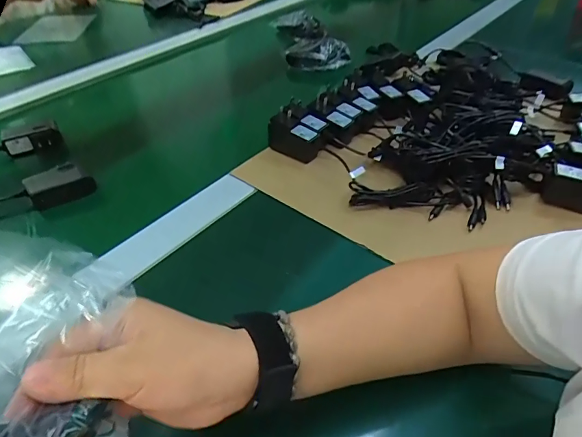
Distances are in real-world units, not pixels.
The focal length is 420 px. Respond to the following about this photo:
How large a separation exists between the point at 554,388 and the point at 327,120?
15.37 inches

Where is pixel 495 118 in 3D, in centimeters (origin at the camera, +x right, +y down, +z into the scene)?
(25.9, -12.6, 53.5)

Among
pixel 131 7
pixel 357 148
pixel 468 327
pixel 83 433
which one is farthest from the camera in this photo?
pixel 131 7

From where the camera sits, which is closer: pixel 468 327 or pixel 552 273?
pixel 552 273

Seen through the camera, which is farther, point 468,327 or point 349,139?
point 349,139

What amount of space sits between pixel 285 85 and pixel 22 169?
0.521 meters

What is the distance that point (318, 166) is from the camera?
0.548 meters

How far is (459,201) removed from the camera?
488 mm

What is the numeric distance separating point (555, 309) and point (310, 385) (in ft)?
0.496

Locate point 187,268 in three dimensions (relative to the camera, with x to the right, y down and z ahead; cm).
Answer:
(-12.5, 6.0, 51.0)

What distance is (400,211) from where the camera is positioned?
485 mm

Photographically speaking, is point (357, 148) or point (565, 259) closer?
point (565, 259)

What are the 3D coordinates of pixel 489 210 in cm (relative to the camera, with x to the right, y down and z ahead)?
(22.7, -0.9, 48.3)

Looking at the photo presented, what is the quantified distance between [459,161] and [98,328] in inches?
16.48

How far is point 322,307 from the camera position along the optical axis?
294mm

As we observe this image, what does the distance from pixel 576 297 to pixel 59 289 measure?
27.0 cm

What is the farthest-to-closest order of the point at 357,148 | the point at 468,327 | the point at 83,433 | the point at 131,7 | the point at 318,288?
1. the point at 131,7
2. the point at 357,148
3. the point at 318,288
4. the point at 468,327
5. the point at 83,433

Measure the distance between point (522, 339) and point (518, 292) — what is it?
0.102 ft

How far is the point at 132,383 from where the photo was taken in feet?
0.667

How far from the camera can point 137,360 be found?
206 millimetres

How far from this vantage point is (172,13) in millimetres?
1047

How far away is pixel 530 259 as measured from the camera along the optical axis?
26.3 centimetres

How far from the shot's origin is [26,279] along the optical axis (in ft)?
0.683
